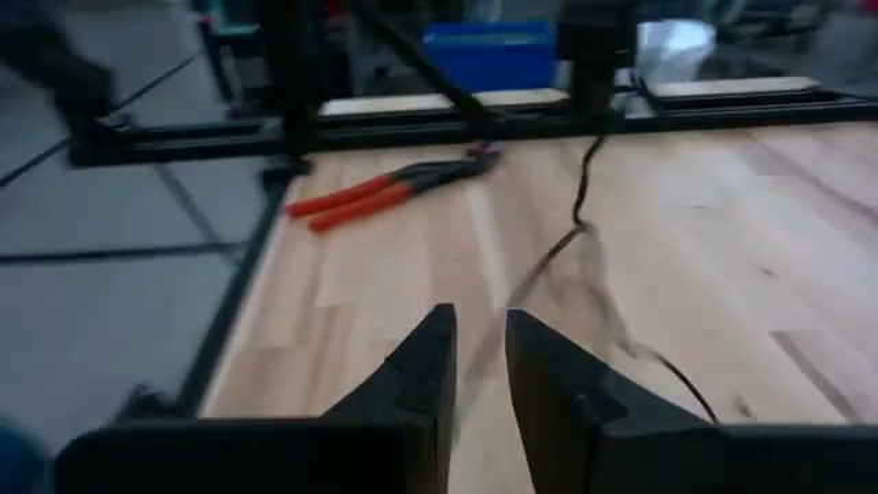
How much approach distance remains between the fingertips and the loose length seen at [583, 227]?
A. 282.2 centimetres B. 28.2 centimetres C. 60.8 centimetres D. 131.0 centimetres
B. 28.2 centimetres
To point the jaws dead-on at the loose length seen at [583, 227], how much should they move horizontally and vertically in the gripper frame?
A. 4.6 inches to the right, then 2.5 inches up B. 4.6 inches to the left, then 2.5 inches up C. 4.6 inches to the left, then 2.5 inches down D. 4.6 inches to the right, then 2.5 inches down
D. 4.6 inches to the right, then 2.5 inches down
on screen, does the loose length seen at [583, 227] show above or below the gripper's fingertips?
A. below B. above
B. above
